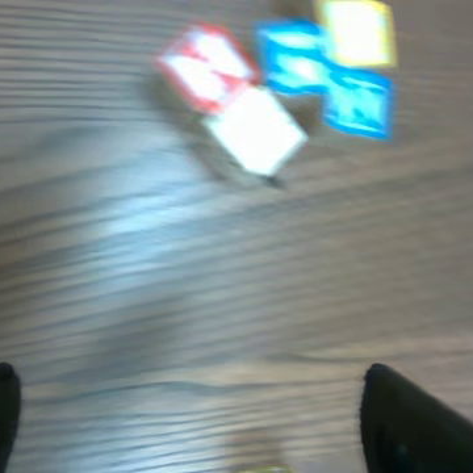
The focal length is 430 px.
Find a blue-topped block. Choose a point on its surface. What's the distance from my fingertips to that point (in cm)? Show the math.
Where the fingertips would meet: at (180, 389), depth ~ 9.5 cm
Blue-topped block: at (359, 100), depth ~ 19.7 cm
Ahead = object depth - fingertip depth = 19.7 - 9.5 = 10.2 cm
Right of the fingertips ~ 8.2 cm
Down from the fingertips ~ -9.8 cm
Distance = sqrt(ahead**2 + right**2 + down**2) = sqrt(10.2**2 + 8.2**2 + (-9.8)**2) = 16.3 cm
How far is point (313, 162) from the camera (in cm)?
22.7
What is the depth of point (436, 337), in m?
0.250
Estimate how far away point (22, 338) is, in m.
0.192
